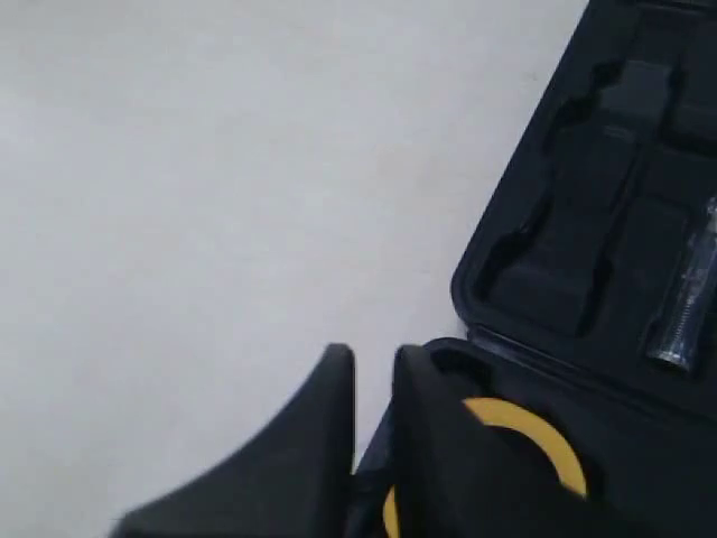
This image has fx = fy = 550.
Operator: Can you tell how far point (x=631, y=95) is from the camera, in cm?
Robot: Close to 25.8cm.
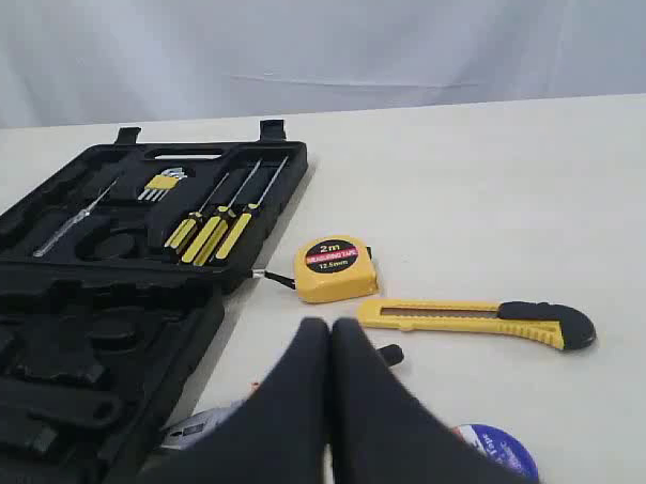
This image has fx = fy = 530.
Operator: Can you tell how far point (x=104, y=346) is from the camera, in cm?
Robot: Close to 37.5cm.
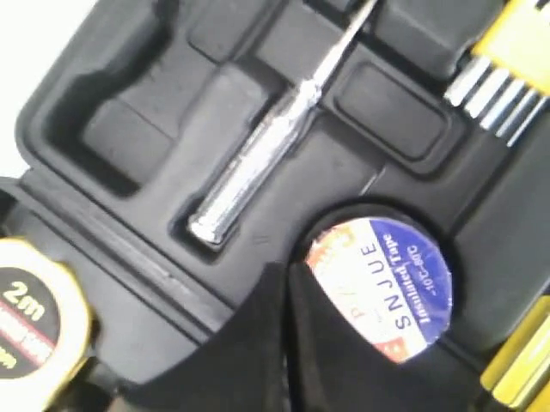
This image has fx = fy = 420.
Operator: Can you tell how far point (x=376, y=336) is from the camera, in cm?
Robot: Close to 14.5cm.
